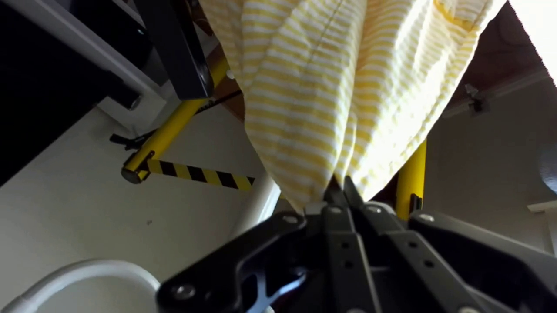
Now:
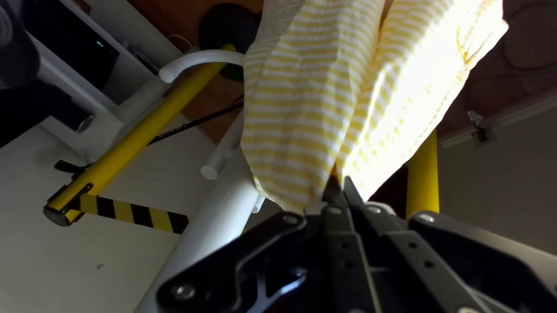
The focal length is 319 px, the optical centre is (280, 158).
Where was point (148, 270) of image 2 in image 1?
[187, 226]
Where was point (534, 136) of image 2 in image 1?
[522, 106]
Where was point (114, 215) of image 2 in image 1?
[175, 174]
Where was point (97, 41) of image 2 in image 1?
[138, 29]
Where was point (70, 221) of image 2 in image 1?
[141, 179]
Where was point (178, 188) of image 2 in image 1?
[208, 157]
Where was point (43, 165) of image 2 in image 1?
[99, 139]
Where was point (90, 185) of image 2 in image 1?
[153, 152]
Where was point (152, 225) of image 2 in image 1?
[206, 181]
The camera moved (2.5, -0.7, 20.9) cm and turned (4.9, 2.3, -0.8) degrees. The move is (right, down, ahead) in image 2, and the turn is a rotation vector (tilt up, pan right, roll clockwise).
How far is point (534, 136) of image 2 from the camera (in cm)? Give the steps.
Same point in image 1: (522, 106)
Lens distortion: small
Without the rotation = (522, 106) rotated by (-4.9, -2.3, 0.8) degrees = (501, 138)
Disparity in x = 501 - 534 = -33 px
Pixels from centre = 501 - 280 = 221 px
Depth = (focal length × move right - pixels from centre × move ahead) / disparity = (319 × 2.5 - 221 × 20.9) / (-33) = (797.5 - 4618.9) / (-33) = -3821.4 / (-33) = 115.8 cm
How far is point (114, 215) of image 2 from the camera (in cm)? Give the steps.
Same point in image 1: (175, 174)
Lens distortion: small
Without the rotation = (175, 174) rotated by (-4.9, -2.3, 0.8) degrees = (159, 200)
Disparity in x = 159 - 114 = 45 px
Pixels from centre = 159 - 280 = -121 px
Depth = (focal length × move right - pixels from centre × move ahead) / disparity = (319 × 2.5 - (-121) × 20.9) / 45 = (797.5 - (-2528.9)) / 45 = 3326.4 / 45 = 73.9 cm
